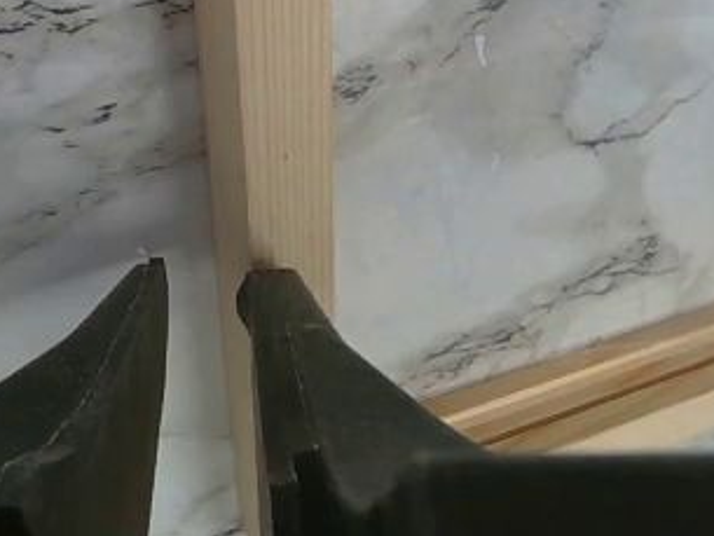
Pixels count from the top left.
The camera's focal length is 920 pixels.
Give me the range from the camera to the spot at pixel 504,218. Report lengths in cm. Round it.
The spot at pixel 504,218 appears at a camera distance of 20 cm.
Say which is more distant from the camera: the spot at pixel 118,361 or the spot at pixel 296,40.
From the camera's viewpoint, the farther of the spot at pixel 118,361 and the spot at pixel 296,40 is the spot at pixel 296,40.
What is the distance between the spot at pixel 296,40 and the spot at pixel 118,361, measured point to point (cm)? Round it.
The estimated distance from the spot at pixel 118,361 to the spot at pixel 296,40 is 7 cm.
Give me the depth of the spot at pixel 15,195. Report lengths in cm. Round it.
The distance between the lens and the spot at pixel 15,195 is 14 cm.
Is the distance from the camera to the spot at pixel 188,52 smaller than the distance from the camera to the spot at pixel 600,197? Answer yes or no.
Yes
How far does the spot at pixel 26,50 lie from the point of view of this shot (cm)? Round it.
The spot at pixel 26,50 has a depth from the camera of 13 cm.
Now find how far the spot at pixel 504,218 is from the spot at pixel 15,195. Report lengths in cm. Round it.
The Euclidean distance from the spot at pixel 15,195 to the spot at pixel 504,218 measures 10 cm.
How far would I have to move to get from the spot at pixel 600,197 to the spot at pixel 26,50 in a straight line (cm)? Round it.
The distance from the spot at pixel 600,197 to the spot at pixel 26,50 is 13 cm.
